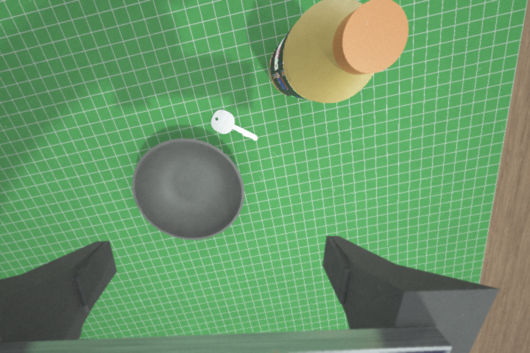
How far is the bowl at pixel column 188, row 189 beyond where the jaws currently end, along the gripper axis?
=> around 20.9 centimetres
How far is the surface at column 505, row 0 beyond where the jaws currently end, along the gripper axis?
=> around 20.6 centimetres
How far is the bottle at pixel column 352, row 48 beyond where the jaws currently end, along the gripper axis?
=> around 3.3 centimetres
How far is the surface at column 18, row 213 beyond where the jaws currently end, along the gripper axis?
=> around 21.7 centimetres
